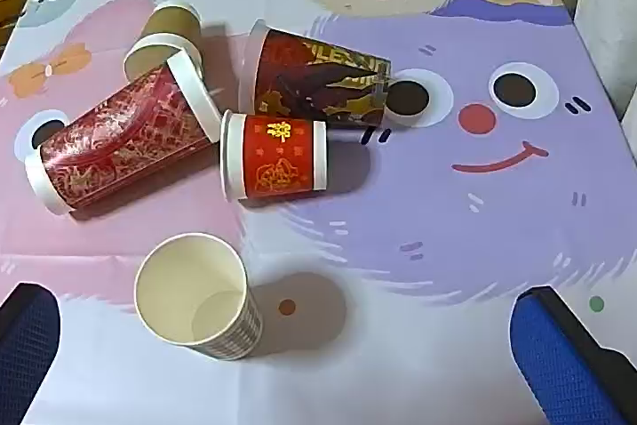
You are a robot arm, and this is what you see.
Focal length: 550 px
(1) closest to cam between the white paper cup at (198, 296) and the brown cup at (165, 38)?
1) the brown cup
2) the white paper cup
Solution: 2
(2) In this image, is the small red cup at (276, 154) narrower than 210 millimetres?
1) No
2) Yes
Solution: 2
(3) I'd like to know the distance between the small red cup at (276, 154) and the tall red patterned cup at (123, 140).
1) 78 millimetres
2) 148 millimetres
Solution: 2
